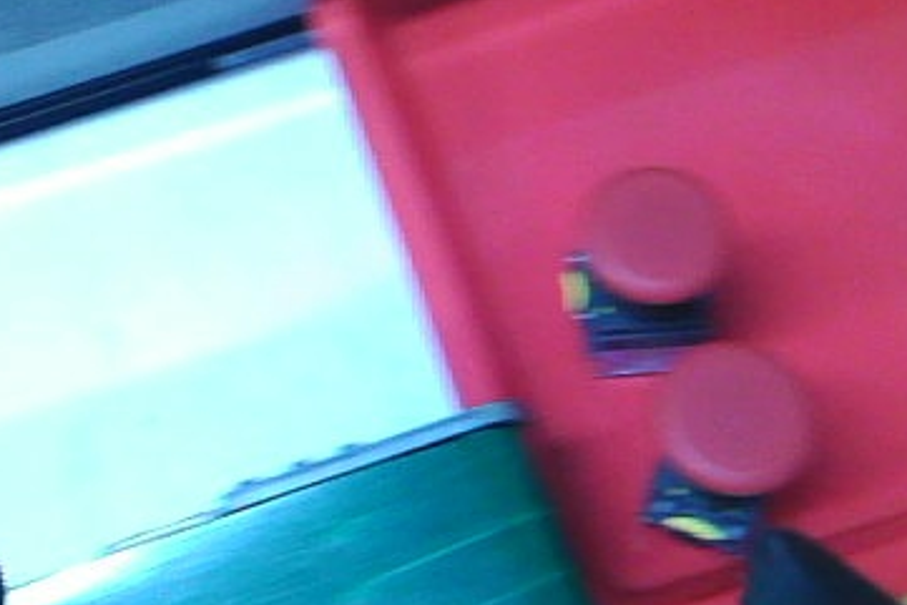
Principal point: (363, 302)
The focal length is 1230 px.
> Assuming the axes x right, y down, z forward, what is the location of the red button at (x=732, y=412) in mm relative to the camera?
[87, 26, 294]
